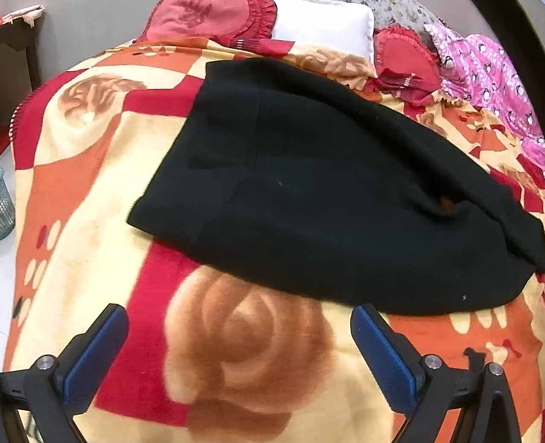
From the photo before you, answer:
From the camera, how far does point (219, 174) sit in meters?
0.206

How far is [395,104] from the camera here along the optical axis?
676mm

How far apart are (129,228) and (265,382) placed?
0.145 m

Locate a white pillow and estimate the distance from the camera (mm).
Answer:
(321,22), 607 mm

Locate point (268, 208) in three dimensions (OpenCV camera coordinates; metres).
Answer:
(-0.003, -0.010, 0.194)

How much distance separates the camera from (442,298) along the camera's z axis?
179 mm

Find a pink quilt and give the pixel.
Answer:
[501, 69]

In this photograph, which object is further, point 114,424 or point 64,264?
point 64,264

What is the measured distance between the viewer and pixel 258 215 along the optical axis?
7.39 inches

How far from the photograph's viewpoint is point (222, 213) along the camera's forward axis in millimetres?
183

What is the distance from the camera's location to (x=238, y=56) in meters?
0.585

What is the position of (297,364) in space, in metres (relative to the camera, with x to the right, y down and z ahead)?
(0.017, 0.083, 0.138)

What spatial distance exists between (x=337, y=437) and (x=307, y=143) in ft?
0.761

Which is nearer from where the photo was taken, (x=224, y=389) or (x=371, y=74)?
(x=224, y=389)

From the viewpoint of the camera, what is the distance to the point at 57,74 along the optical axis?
3.247 ft

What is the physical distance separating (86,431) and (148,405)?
0.045 m

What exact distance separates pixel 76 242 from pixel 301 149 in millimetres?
206

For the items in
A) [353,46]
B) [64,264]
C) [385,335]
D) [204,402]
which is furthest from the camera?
[353,46]

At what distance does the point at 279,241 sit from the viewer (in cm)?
17.8
